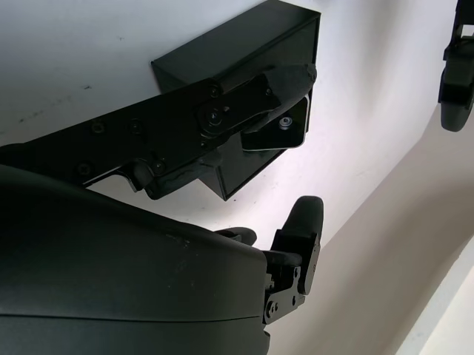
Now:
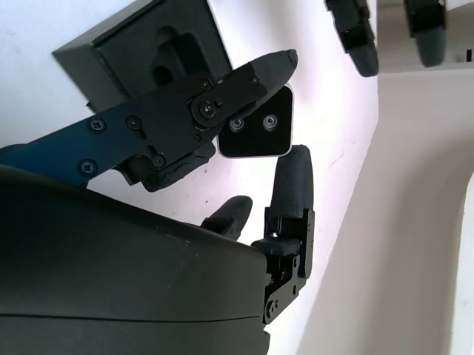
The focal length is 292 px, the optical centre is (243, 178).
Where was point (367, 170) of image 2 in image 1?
[387, 180]
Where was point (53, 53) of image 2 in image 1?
[152, 62]
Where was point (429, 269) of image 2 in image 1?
[402, 293]
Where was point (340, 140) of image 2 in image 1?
[375, 155]
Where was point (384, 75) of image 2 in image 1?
hidden
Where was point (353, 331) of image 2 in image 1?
[312, 319]
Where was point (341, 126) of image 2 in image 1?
[383, 142]
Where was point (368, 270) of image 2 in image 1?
[347, 272]
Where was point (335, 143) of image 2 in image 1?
[370, 156]
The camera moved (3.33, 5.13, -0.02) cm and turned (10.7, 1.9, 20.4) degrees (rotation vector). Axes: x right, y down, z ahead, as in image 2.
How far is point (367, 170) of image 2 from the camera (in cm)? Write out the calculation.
Match in image 1: (387, 180)
Lens distortion: small
Corrected for the turn = (387, 180) rotated by (-10.7, -1.9, -20.4) degrees = (377, 185)
Parallax in y = 185 - 170 = 15 px
Pixels from centre = 185 - 178 = 7 px
Depth = (focal length * move down - pixels from centre * move ahead) / parallax = (292 * 5.13 - 7 * (-0.02)) / 15 = (1497.96 - (-0.14)) / 15 = 1498.1 / 15 = 99.9 cm
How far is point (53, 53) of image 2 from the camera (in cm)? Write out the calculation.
Match in image 1: (152, 62)
Lens distortion: small
Corrected for the turn = (152, 62) rotated by (-10.7, -1.9, -20.4) degrees = (121, 158)
Parallax in y = 158 - 53 = 105 px
Pixels from centre = 158 - 178 = -20 px
Depth = (focal length * move down - pixels from centre * move ahead) / parallax = (292 * 5.13 - (-20) * (-0.02)) / 105 = (1497.96 - 0.4) / 105 = 1497.56 / 105 = 14.3 cm
